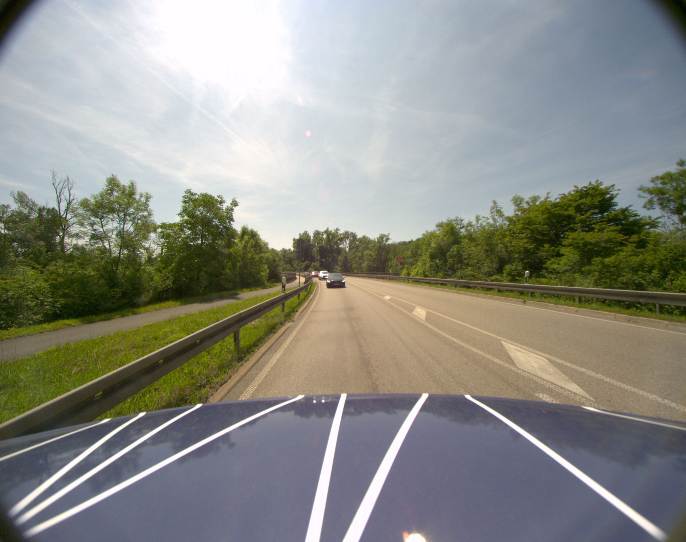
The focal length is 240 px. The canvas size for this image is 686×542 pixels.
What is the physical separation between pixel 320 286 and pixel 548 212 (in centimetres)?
1995

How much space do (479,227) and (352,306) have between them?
18.0 metres

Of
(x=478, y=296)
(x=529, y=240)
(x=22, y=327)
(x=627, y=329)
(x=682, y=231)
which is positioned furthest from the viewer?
(x=682, y=231)

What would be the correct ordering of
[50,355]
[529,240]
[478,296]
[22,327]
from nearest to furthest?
[50,355] < [22,327] < [478,296] < [529,240]

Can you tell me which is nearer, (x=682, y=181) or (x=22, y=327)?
(x=22, y=327)

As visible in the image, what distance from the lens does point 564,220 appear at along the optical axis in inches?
527

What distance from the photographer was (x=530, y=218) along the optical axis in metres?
15.0

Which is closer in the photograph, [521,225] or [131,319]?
[131,319]

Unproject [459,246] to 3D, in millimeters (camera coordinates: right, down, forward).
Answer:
(11207, -2627, 23396)

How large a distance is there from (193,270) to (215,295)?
86.1 inches

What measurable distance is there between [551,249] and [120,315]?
72.6 ft

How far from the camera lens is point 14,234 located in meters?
49.1

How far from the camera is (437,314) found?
8879 mm

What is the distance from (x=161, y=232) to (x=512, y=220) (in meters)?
24.8

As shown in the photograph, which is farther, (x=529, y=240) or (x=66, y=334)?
(x=529, y=240)

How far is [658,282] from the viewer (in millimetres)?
8172

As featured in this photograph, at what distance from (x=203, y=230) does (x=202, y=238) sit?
3.92m

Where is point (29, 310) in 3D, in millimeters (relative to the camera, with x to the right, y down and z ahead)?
(-11065, 1295, 8456)

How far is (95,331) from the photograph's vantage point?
7.69 metres

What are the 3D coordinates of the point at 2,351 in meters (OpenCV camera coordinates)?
(-8.48, 1.92, 5.97)

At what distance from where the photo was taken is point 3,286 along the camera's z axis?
8146 mm

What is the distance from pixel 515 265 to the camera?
14.3m

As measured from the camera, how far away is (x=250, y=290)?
1861 centimetres
